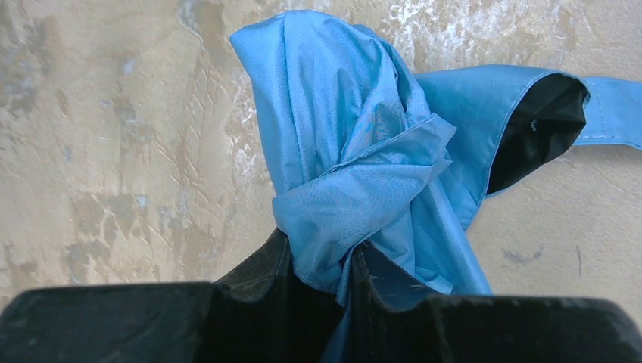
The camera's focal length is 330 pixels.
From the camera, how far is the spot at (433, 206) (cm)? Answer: Approx. 11.7 centimetres
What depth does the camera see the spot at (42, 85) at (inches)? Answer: Approx. 7.3 inches
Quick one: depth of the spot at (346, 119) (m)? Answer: Approx. 0.107 metres
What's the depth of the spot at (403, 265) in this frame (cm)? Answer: Approx. 11.4 centimetres
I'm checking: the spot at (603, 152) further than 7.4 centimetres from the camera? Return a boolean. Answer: True
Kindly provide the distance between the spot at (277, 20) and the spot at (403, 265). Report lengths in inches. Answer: Approx. 3.6 inches
